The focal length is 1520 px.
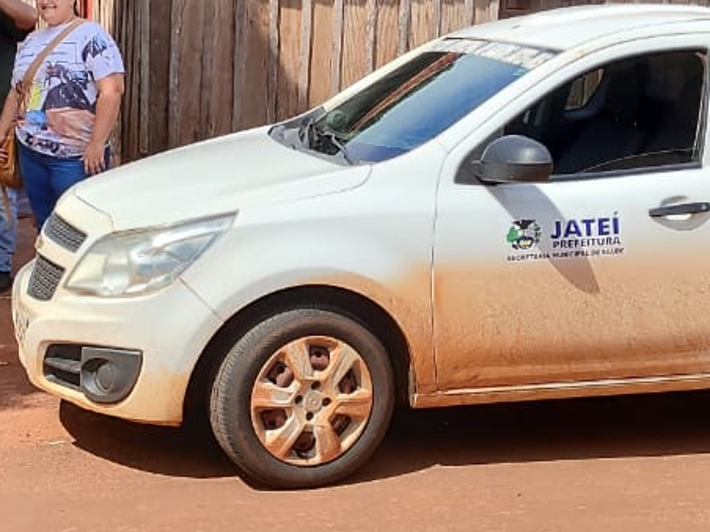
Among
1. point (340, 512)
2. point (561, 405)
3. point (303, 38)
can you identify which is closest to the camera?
point (340, 512)

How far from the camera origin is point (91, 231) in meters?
5.21

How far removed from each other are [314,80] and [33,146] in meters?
3.58

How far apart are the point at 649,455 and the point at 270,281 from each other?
170 cm

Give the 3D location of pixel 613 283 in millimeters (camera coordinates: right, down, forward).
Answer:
(893, 58, 5345)

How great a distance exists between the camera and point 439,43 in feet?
20.8

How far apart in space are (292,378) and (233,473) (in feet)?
1.64

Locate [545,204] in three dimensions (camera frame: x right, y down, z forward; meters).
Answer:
(0.65, -0.21, 5.23)

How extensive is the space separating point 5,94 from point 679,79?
3.88 m

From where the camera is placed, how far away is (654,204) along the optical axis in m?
5.35

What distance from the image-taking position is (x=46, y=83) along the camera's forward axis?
7.04 meters

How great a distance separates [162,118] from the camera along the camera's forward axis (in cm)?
1015

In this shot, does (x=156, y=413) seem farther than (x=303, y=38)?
No

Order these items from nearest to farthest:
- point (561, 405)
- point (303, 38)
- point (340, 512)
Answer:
point (340, 512) < point (561, 405) < point (303, 38)

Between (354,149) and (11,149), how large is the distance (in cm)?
250

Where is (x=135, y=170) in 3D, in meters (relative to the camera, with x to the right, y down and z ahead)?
(-0.84, -0.37, 5.75)

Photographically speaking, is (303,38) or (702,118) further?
(303,38)

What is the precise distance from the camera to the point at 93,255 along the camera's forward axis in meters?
5.16

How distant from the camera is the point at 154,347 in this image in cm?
499

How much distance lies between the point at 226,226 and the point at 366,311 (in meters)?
0.57

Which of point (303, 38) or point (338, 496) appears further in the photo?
point (303, 38)

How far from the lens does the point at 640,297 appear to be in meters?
5.39

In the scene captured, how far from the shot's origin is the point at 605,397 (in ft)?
21.6
